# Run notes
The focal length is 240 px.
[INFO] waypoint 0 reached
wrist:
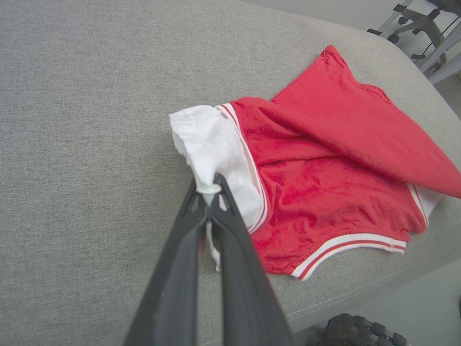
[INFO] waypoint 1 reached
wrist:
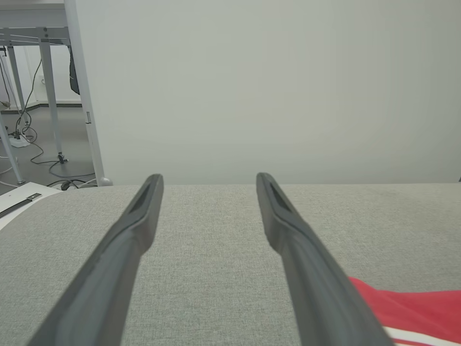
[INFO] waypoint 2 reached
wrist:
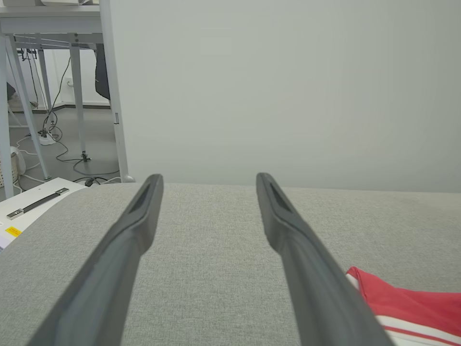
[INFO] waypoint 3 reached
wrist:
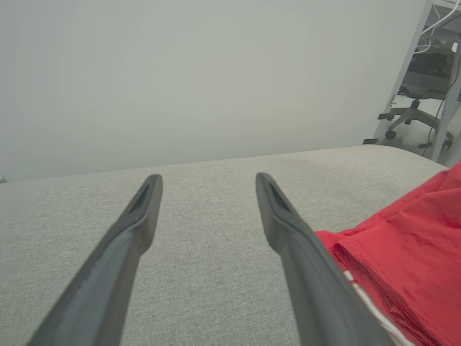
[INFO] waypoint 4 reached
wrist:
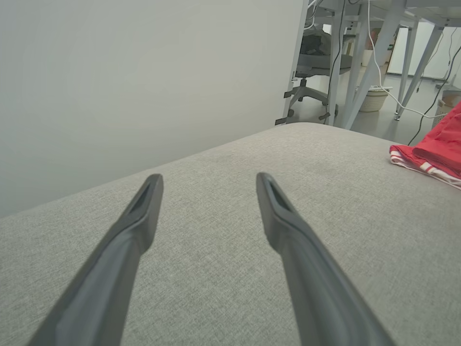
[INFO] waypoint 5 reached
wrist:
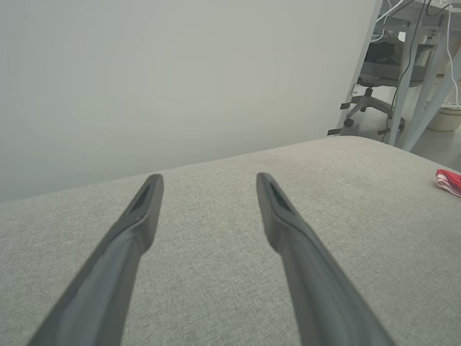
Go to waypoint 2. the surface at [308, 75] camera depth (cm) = 59.1
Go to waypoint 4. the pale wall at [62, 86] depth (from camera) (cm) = 35.3
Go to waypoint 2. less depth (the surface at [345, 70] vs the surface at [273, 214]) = surface at [273, 214]
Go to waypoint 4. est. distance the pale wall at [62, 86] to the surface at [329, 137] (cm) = 51.3
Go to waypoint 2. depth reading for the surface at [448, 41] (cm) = 56.1
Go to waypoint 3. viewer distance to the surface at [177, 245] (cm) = 24.7
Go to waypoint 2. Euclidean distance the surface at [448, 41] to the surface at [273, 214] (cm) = 74.8
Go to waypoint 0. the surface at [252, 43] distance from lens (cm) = 33.1
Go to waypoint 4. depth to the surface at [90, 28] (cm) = 34.5
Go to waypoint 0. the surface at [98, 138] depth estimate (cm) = 18.4
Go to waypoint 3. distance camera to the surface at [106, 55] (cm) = 45.1
